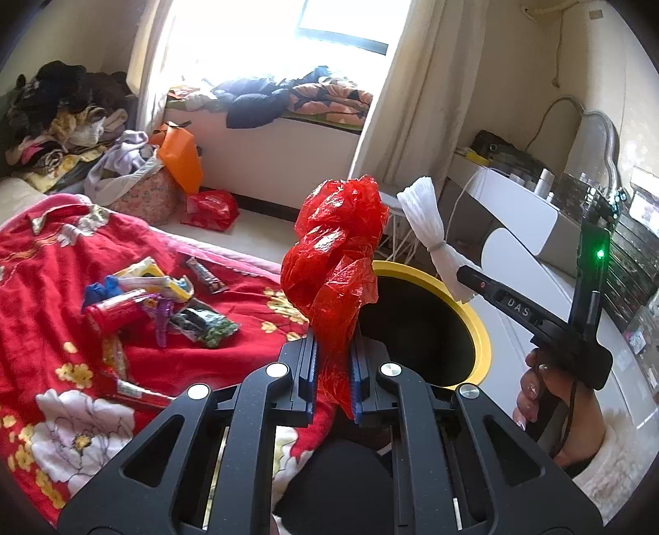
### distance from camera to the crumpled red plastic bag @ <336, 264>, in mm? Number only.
106

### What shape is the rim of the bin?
The rim of the bin is round.

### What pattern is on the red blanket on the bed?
It has a floral pattern with large white flowers and small yellow ones.

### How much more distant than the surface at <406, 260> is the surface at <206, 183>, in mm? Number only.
261

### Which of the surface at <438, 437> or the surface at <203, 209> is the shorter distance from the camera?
surface at <438, 437>

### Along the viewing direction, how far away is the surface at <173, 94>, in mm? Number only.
1216

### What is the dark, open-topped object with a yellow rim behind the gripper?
A trash bin

